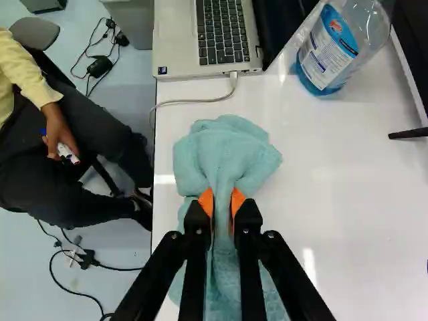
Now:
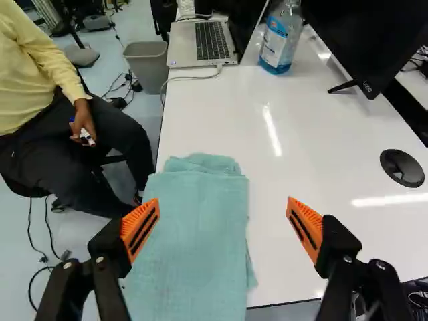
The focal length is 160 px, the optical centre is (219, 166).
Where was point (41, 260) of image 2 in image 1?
[55, 244]
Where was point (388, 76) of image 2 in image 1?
out of view
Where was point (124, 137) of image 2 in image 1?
[112, 147]
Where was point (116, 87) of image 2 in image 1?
[96, 40]
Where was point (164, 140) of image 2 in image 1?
[158, 223]
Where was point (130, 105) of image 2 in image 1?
[117, 67]
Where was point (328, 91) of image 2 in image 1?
[390, 136]
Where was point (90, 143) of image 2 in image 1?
[73, 161]
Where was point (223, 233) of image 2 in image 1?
out of view
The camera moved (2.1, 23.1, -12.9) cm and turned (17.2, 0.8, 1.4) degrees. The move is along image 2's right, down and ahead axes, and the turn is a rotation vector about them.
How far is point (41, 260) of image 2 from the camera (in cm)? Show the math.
In image 1: (55, 244)
Lens distortion: too large to triangulate
Depth by eye ≈ 90.7 cm
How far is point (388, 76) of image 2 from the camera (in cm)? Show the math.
In image 1: out of view, so can't triangulate
Depth by eye ≈ 31.5 cm
